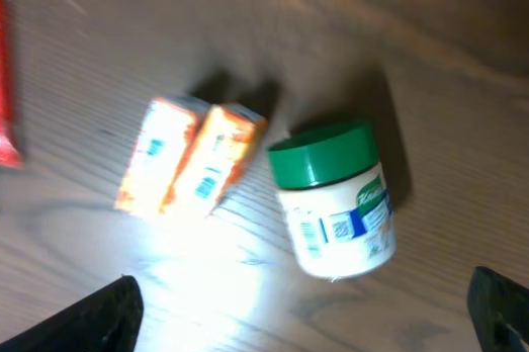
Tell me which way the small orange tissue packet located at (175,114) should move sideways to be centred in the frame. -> Right.
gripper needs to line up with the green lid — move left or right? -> Right.
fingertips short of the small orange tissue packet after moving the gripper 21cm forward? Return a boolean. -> False
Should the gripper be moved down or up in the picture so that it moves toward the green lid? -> Up.
